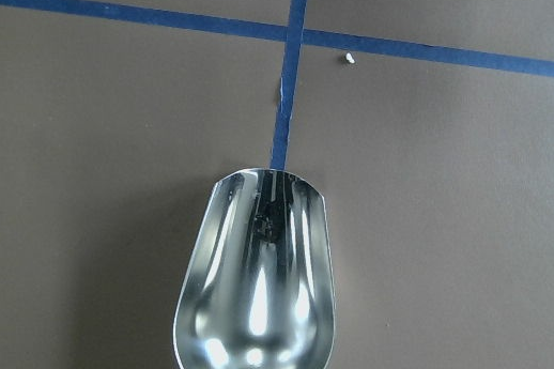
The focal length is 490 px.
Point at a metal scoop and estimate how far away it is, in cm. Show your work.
Location: (255, 312)
Opposite edges: (177, 311), (333, 311)
Size in the image = 333 − 177 = 156 px
Real size ≈ 9.7 cm
Depth = focal length × real size / size in the image = 490 × 9.7 / 156 = 30.5 cm
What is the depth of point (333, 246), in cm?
33.9
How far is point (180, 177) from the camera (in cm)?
33.2
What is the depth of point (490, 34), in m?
0.329
